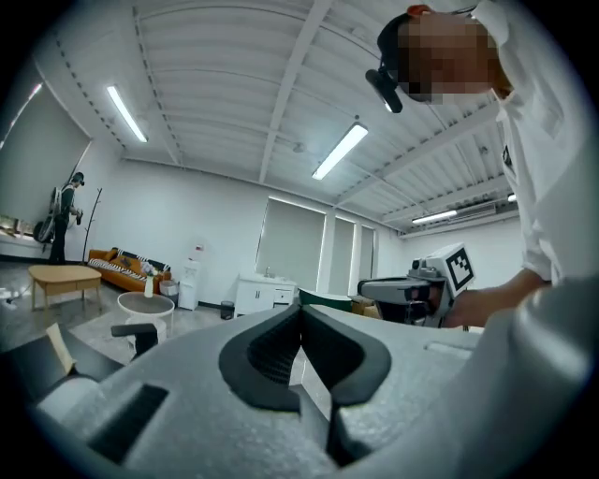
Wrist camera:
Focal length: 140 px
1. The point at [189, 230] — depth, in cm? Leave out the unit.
243.2
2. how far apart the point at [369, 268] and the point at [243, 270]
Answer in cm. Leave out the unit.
354.9
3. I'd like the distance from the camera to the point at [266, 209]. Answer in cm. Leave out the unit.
313.7
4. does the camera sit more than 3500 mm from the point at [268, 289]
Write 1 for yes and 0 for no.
0
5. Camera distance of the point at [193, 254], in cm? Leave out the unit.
218.2
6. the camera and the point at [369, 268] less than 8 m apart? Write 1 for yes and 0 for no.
1
